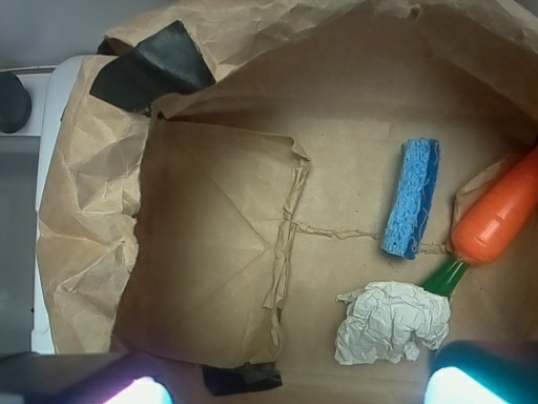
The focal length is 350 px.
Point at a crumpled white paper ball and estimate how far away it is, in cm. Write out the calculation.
Position in the image: (393, 323)
Edges: (340, 324), (448, 320)
Span in the image = √((448 − 340)² + (324 − 320)²) = 108 px
Physical span ≈ 5.7 cm
Depth = focal length × physical span ÷ span in the image = 350 × 5.7 ÷ 108 = 18.5 cm
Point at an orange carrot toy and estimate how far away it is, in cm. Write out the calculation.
Position in the image: (508, 201)
Edges: (477, 202), (517, 232)
Span in the image = √((517 − 477)² + (232 − 202)²) = 50 px
Physical span ≈ 2.8 cm
Depth = focal length × physical span ÷ span in the image = 350 × 2.8 ÷ 50 = 19.6 cm
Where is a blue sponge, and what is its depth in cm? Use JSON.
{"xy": [410, 197], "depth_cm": 19.1}
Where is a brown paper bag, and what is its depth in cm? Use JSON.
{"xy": [90, 207], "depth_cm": 11.8}
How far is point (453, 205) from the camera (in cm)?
21.5
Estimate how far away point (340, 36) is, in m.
0.167
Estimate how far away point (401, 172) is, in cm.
19.4
